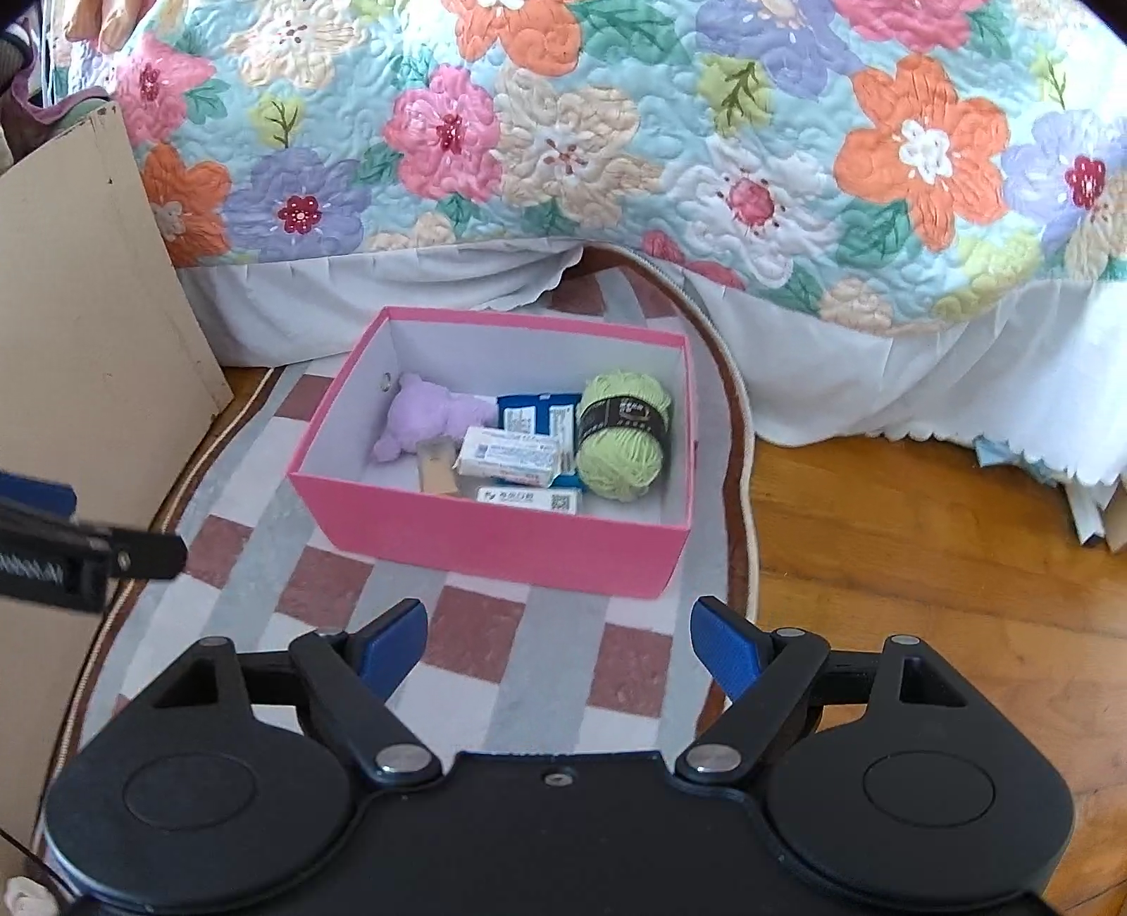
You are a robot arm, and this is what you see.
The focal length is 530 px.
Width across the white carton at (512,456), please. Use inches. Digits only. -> 1.7
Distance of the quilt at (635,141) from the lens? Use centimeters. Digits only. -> 33.6
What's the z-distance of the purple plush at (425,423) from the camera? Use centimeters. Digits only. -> 46.0
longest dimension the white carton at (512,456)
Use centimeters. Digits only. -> 8.3
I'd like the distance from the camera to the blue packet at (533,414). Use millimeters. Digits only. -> 486
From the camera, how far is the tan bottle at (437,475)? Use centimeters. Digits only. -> 42.9
